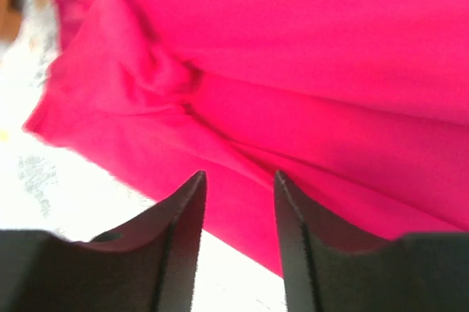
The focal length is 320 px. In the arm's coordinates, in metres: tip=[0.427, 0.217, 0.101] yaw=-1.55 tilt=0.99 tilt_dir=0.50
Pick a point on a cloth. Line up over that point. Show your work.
Cloth: at (339, 67)
Where the gripper would land: (309, 162)
Offset right in the image ≈ 0.020 m
Offset up in the image ≈ 0.061 m
Image right, in the arm's axes = (cos(yaw), sin(yaw)) = (cos(-1.55), sin(-1.55)) = (0.021, -1.000)
Image up, in the arm's axes = (-sin(yaw), cos(yaw)) = (1.000, 0.021)
Move = offset right × image right + offset up × image up = 0.020 × (0.021, -1.000) + 0.061 × (1.000, 0.021) = (0.061, -0.019) m
New position = tip + move = (0.427, 0.217) + (0.061, -0.019) = (0.488, 0.198) m
Distance to move = √(0.061² + (-0.019)²) = 0.064 m
Lined up before moving (within 0.02 m)? 0.064 ≥ 0.02, so no
